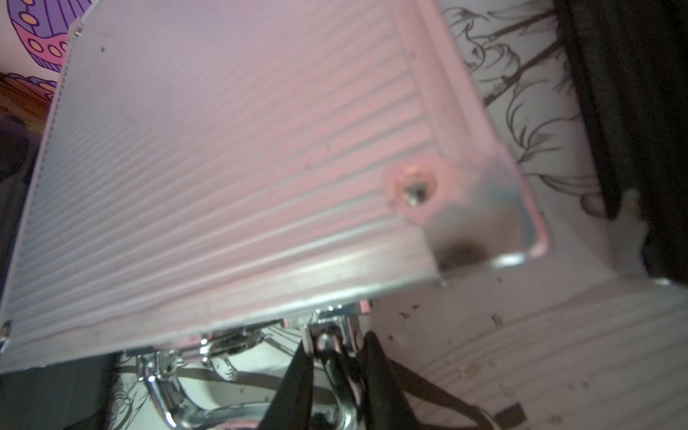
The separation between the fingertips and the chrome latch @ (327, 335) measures 1.5 centimeters.
